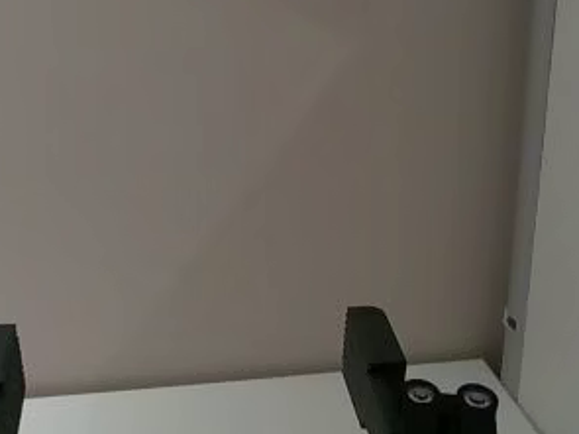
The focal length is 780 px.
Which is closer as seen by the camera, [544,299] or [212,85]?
[212,85]

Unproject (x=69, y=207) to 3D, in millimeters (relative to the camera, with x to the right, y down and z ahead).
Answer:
(-149, -6, 511)

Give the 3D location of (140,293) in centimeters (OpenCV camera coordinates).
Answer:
(-10.7, 5.5, 55.1)

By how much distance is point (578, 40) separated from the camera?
459 mm

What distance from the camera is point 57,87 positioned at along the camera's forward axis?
0.474 m

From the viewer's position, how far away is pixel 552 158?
0.502m

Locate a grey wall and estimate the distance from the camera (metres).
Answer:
[183,6], 0.468 metres

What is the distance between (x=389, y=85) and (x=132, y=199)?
0.611 feet

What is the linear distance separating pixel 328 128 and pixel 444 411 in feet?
1.248

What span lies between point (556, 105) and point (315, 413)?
0.849 ft

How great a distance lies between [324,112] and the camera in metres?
0.517

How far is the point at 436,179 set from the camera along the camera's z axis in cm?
55.5

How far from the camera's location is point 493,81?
530 mm

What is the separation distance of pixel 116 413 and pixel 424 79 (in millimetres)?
310

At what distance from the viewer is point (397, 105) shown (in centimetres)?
52.4

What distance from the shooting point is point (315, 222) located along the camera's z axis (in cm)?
55.2

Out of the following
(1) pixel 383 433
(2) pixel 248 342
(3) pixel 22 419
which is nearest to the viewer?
(1) pixel 383 433

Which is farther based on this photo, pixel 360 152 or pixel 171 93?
pixel 360 152
